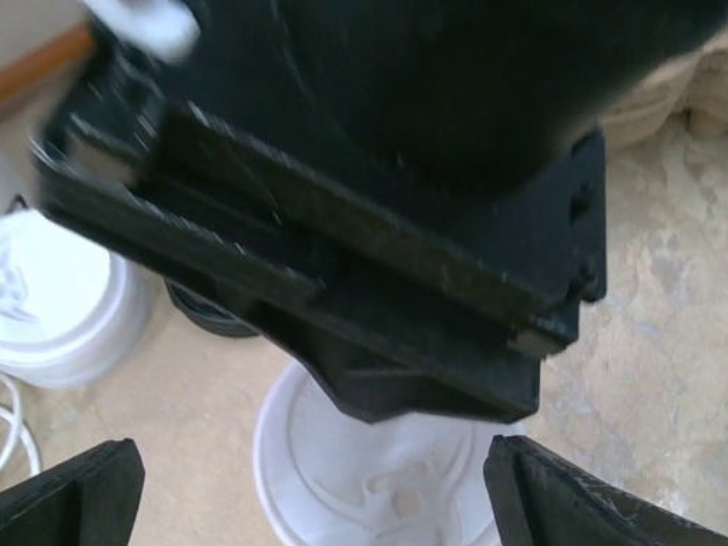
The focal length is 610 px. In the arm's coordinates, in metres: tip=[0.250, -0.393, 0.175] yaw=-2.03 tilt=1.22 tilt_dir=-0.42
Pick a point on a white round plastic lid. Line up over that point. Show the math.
White round plastic lid: at (30, 271)
Going straight down, the gripper lands at: (337, 482)
Error right in the picture ≈ -0.166 m
Error up in the picture ≈ 0.119 m
Picture right, in the arm's axes = (cos(yaw), sin(yaw)) = (cos(-2.03), sin(-2.03)) = (-0.443, -0.896)
Picture up, in the arm's axes = (-sin(yaw), cos(yaw)) = (0.896, -0.443)
Move = error right * picture right + error up * picture up = -0.166 * (-0.443, -0.896) + 0.119 * (0.896, -0.443) = (0.180, 0.096) m
New position = tip + move = (0.250, -0.393) + (0.180, 0.096) = (0.430, -0.297) m
Length of the move = sqrt(0.180^2 + 0.096^2) = 0.204 m
Already lined up (within 0.02 m)? 0.204 >= 0.02, so no
